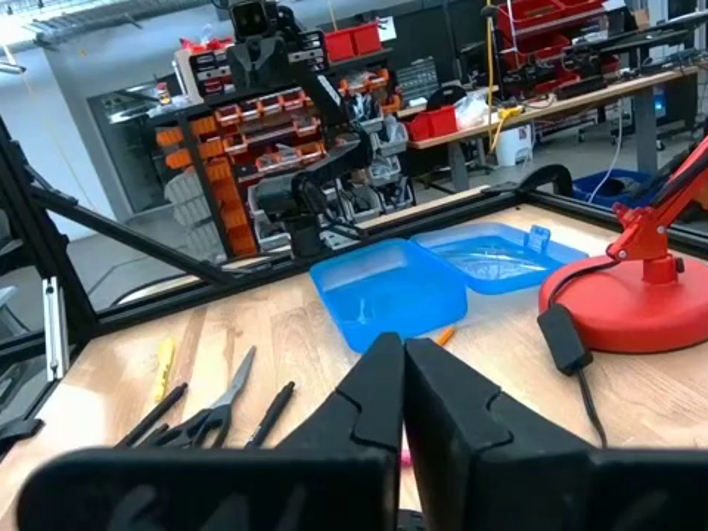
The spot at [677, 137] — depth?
about 3.310m
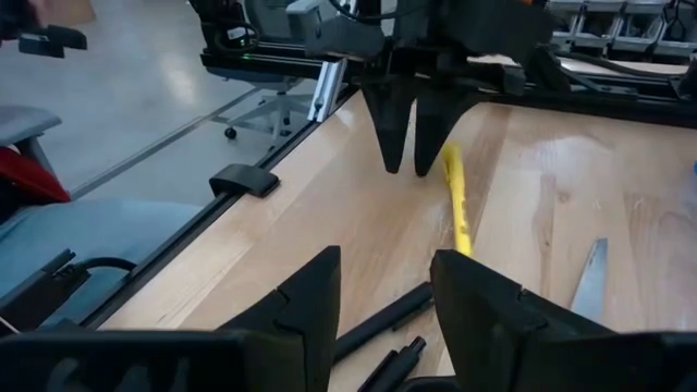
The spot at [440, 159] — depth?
about 0.314m
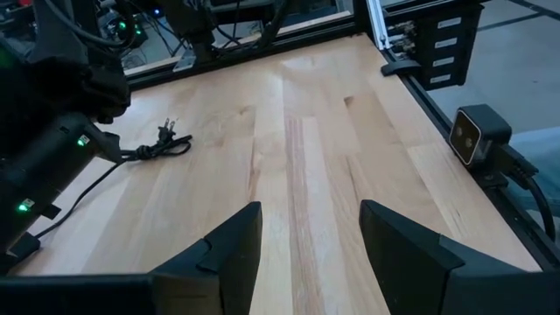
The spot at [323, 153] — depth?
about 0.354m
